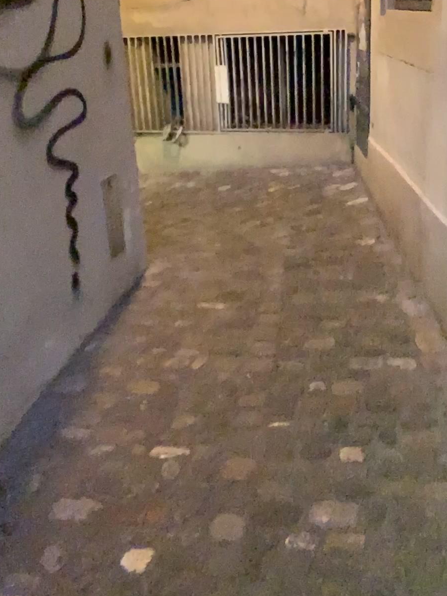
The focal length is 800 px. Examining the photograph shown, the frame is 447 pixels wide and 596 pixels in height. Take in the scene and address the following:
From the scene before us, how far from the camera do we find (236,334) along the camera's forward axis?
279 cm

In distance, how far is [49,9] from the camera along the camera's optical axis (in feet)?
8.29

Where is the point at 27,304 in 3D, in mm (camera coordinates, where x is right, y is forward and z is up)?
(-583, 2390, -19)

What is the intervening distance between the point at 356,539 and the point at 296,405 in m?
0.60

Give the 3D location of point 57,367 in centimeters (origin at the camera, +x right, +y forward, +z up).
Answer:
(-54, 259, -23)

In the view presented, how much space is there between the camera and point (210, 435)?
2.25m

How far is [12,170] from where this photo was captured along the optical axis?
2.29 meters

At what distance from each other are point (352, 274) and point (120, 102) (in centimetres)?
113

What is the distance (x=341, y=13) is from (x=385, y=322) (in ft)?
8.52

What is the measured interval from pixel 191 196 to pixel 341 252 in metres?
1.37

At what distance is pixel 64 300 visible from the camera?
105 inches

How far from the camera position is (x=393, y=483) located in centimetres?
197

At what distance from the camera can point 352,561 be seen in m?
1.74

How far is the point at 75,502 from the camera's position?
2001 millimetres

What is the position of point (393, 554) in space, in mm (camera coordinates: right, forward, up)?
(377, 1749, -571)

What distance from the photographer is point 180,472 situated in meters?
2.10
